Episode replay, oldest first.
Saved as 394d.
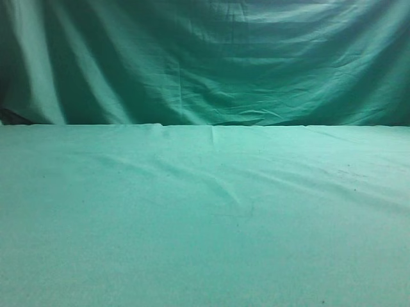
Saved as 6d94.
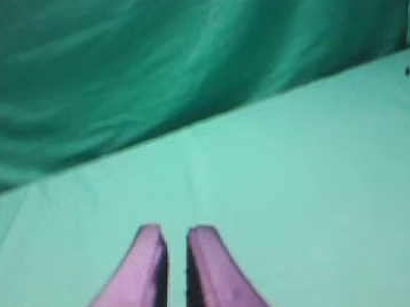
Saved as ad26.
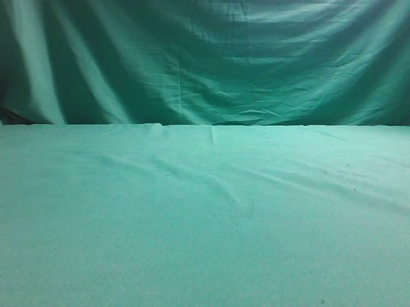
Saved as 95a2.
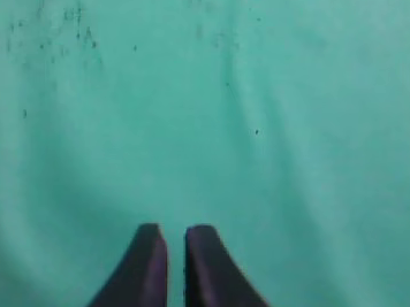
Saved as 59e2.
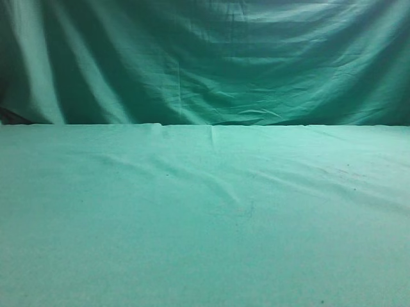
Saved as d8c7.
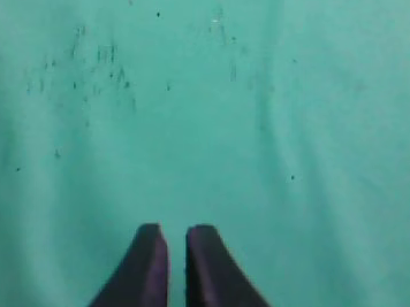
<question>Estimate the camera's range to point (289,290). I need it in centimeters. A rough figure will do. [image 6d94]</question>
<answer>around 43cm</answer>
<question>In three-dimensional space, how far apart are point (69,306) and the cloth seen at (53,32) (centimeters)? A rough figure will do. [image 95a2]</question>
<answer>around 14cm</answer>
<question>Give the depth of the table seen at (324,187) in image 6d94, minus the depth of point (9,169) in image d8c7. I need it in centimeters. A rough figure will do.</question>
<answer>24cm</answer>
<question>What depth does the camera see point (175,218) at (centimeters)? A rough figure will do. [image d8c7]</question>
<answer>around 29cm</answer>
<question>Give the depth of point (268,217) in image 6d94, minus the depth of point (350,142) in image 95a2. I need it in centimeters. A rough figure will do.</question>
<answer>22cm</answer>
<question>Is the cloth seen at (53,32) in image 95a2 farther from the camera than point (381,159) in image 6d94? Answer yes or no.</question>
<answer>no</answer>
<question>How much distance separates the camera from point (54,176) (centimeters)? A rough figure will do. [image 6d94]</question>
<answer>around 79cm</answer>
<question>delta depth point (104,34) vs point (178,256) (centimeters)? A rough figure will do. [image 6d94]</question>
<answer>around 20cm</answer>
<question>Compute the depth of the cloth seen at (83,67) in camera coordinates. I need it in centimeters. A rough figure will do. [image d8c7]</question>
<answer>around 30cm</answer>
